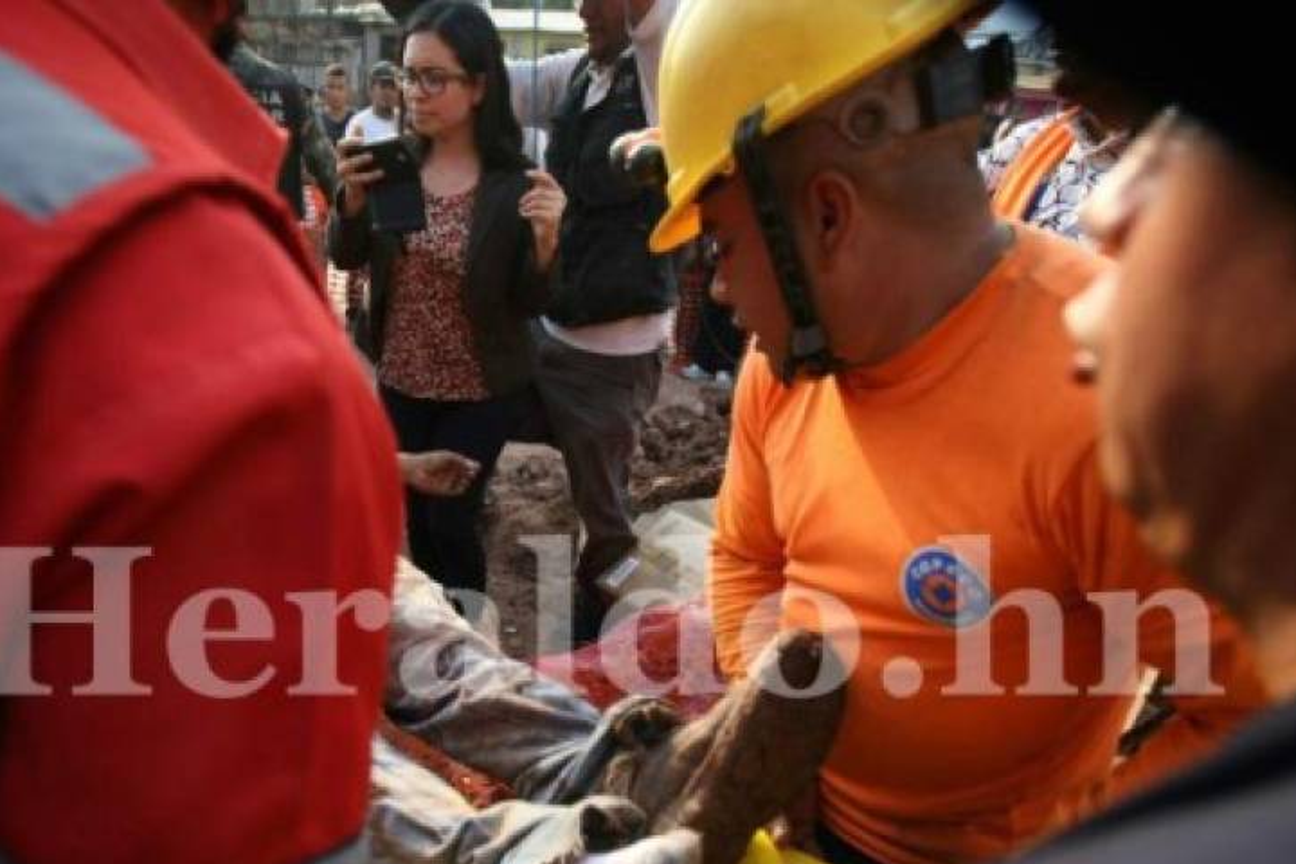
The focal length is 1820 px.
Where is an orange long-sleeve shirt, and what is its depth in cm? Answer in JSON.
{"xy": [942, 594], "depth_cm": 165.1}
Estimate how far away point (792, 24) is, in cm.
165.9
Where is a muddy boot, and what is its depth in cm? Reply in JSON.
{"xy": [738, 758], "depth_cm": 172.6}
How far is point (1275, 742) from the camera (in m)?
0.790
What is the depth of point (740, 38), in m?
1.696
